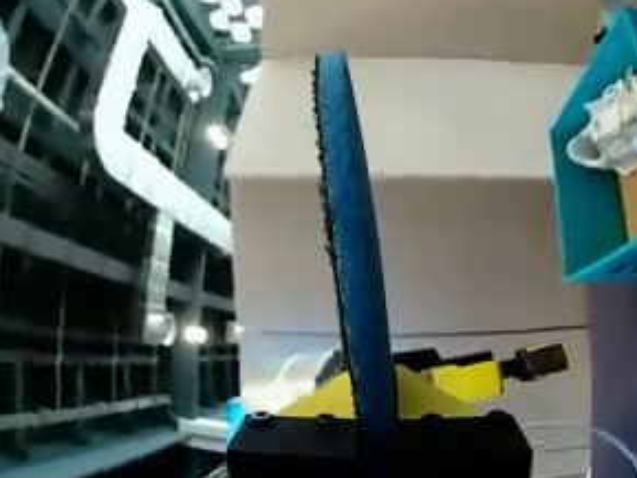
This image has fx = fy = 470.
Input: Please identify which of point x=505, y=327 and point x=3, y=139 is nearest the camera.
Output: point x=505, y=327
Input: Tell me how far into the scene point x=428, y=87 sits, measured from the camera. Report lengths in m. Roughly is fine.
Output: 2.0
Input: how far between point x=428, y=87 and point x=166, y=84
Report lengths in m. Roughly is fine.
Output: 5.8
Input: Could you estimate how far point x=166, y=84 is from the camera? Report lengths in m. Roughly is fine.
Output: 6.7
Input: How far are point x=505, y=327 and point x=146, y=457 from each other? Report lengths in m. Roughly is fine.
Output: 6.2
